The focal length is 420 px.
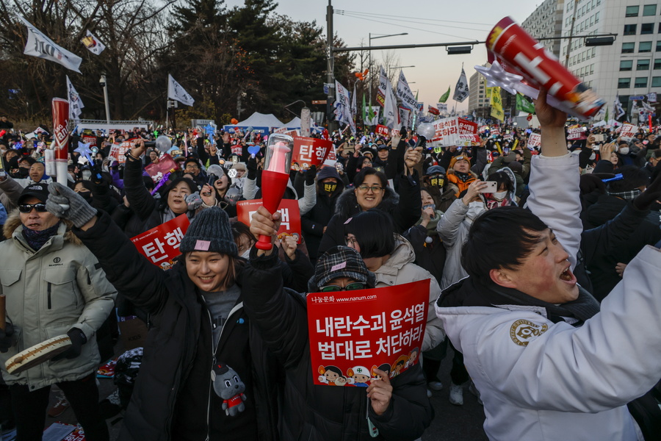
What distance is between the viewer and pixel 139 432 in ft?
6.68

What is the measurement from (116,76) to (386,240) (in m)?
38.8

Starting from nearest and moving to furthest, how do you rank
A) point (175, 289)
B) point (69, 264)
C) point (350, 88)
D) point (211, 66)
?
point (175, 289), point (69, 264), point (211, 66), point (350, 88)

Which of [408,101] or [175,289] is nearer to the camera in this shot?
[175,289]

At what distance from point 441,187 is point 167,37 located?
45093 millimetres

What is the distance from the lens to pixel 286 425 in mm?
2014

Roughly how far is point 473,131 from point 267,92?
133 ft

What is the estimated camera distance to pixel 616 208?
3.89 m

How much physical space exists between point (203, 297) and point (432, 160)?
7586 millimetres

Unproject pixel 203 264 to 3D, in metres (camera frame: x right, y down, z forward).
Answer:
(-0.68, 0.24, 2.20)

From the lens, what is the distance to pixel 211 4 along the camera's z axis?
1650 inches

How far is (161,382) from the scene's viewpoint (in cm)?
204

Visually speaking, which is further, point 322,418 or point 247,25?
point 247,25

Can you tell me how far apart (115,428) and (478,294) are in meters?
3.35

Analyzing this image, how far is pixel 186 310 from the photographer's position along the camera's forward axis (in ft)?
6.88

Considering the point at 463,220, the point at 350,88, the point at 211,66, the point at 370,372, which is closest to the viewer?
the point at 370,372

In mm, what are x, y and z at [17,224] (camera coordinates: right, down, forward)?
(-2136, 28, 2838)

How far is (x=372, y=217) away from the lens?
2.52m

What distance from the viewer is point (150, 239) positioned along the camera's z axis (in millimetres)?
3604

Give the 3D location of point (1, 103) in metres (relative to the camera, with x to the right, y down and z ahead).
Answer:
(-25.61, -9.11, 32.28)

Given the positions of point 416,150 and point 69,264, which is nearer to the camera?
point 69,264

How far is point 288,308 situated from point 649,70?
90.4 meters

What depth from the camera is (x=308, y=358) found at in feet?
6.34
